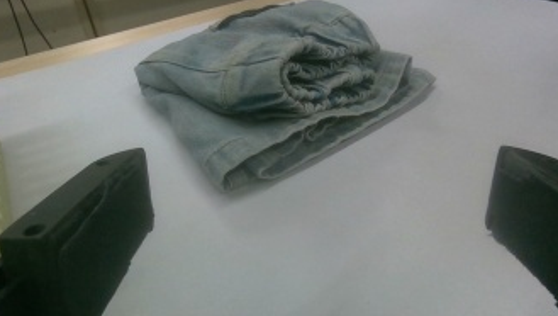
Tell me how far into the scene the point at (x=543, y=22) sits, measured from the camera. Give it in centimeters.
Roughly 42.1 cm.

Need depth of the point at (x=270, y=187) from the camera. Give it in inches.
Estimated at 8.9 in.

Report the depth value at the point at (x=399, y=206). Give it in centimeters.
Its depth is about 21.3 cm.

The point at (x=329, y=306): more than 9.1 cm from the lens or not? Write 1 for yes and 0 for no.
1

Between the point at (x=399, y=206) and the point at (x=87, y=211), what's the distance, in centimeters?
Estimated: 17.9 cm.

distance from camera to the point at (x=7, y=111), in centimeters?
About 30.4 cm from the camera.

